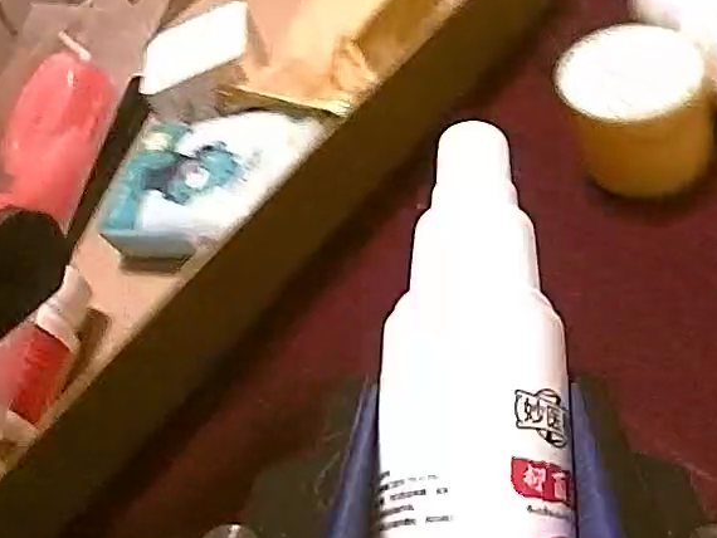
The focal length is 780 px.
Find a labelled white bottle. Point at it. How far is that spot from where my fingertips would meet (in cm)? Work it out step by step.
Where the fingertips would meet: at (480, 409), depth ≈ 12.9 cm
Labelled white bottle: at (477, 527), depth ≈ 9.4 cm
Ahead = object depth - fingertip depth = 9.4 - 12.9 = -3.5 cm
Right of the fingertips ≈ -0.1 cm
Down from the fingertips ≈ 0.7 cm
Distance = sqrt(ahead^2 + right^2 + down^2) = sqrt((-3.5)^2 + (-0.1)^2 + 0.7^2) = 3.6 cm
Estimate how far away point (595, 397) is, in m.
0.110
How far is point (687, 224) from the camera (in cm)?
20.8
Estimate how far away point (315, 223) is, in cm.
23.0
